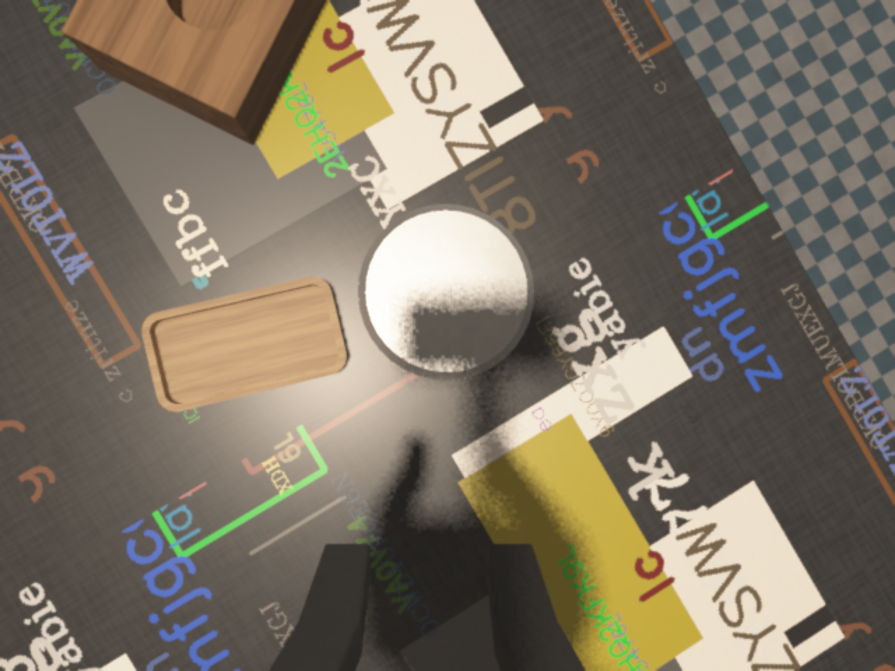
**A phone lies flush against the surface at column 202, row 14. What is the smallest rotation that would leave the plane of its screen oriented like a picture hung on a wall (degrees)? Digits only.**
90

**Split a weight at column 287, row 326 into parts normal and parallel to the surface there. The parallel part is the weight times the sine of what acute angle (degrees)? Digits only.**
0

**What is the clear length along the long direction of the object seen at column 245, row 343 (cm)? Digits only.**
8.7

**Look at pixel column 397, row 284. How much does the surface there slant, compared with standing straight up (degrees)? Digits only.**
90

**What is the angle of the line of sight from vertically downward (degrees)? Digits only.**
5

